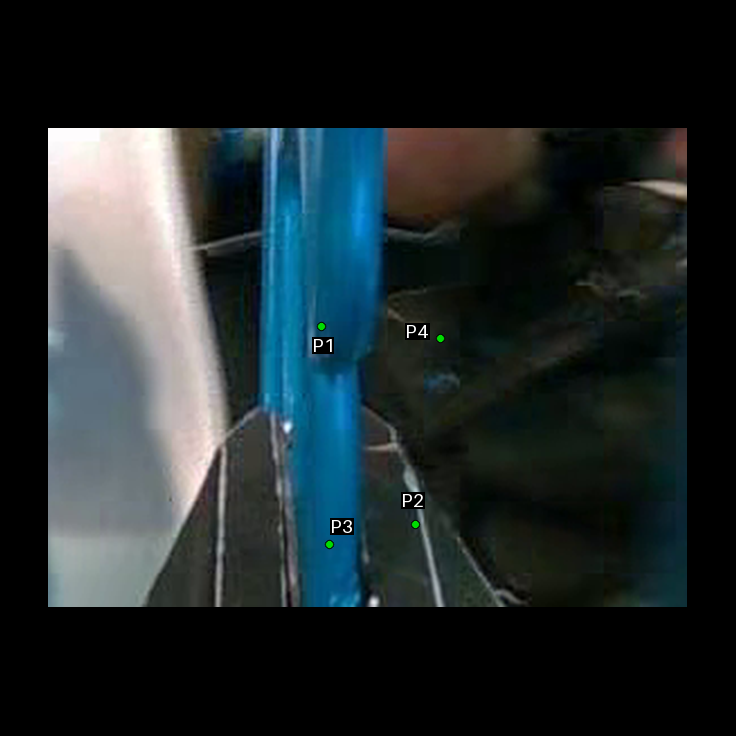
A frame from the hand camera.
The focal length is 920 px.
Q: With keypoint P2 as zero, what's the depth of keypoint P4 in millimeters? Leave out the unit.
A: 793
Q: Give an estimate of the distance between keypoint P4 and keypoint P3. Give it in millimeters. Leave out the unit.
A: 803
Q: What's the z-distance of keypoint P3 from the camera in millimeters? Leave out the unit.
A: 74
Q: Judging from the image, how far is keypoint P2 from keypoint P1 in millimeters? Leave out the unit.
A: 20
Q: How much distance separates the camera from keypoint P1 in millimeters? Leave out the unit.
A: 72
